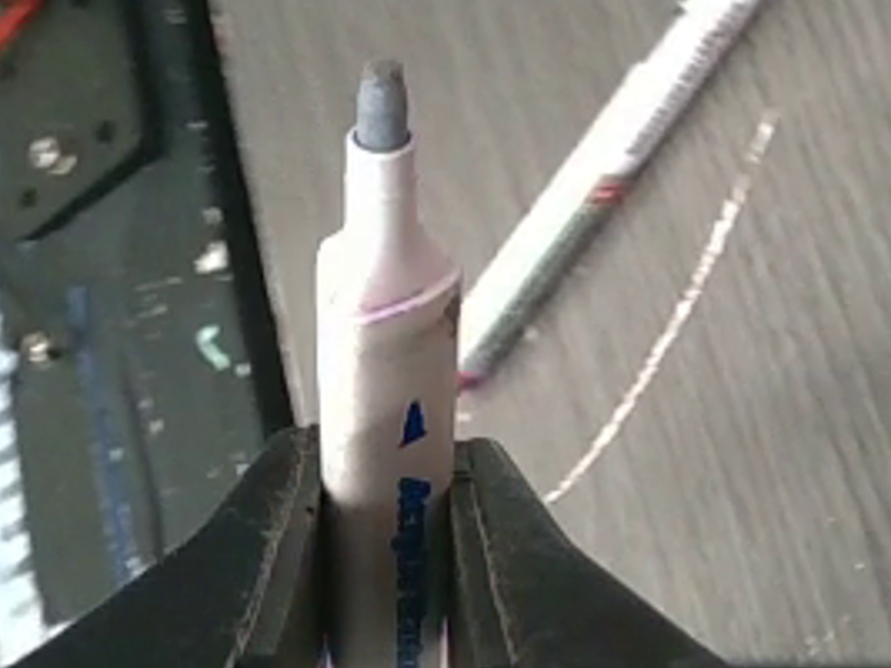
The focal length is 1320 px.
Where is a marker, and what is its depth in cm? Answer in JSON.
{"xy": [392, 288], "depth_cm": 10.4}
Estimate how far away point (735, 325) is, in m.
0.214
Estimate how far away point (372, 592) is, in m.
0.124
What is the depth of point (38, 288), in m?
0.365
